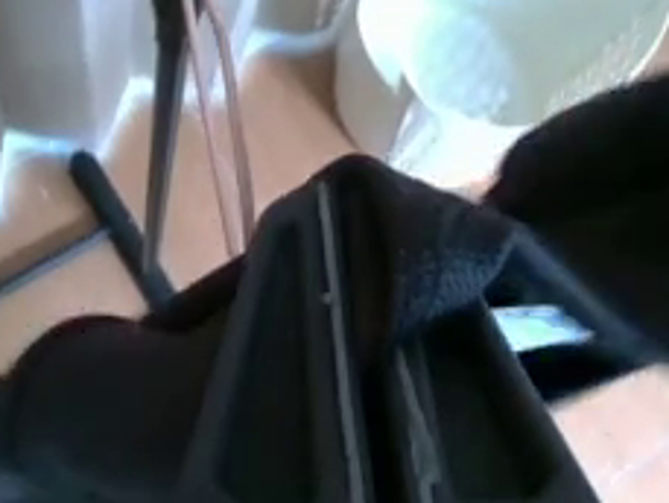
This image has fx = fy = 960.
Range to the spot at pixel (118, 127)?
1.42 m

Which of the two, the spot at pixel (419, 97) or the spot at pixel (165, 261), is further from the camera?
the spot at pixel (165, 261)

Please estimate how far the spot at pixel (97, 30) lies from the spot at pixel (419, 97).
0.38 m

